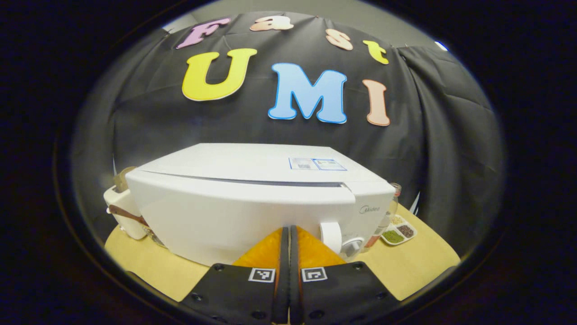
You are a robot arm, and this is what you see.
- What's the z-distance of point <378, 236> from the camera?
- 28.2 centimetres.
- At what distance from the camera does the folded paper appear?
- I don't see the folded paper anywhere in the frame.
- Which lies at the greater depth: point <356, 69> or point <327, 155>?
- It's point <356, 69>.
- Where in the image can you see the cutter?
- I'd need a view that shows the cutter, and this one doesn't.
